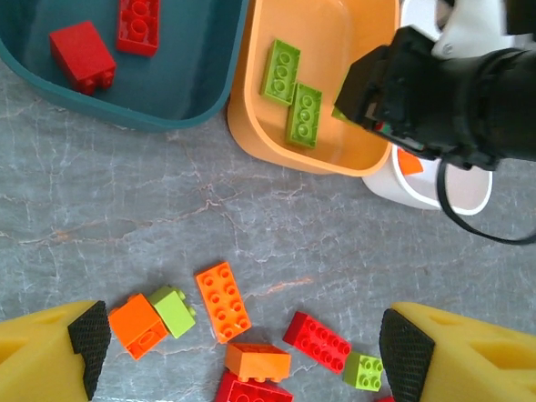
Prompt: gripper to the teal tub at column 199, row 49 move?? left right up down fwd back
Response: left 4cm, up 4cm and forward 29cm

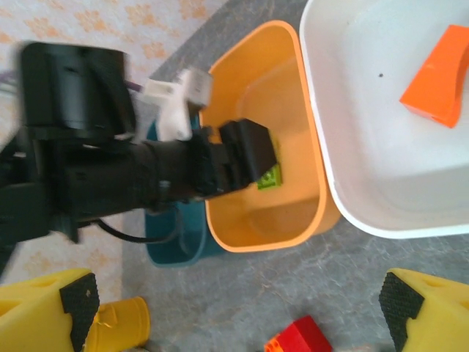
Prompt: gripper to the red lego at column 300, row 337 move?? left right up down fwd back
Response: right 6cm, down 19cm and forward 11cm

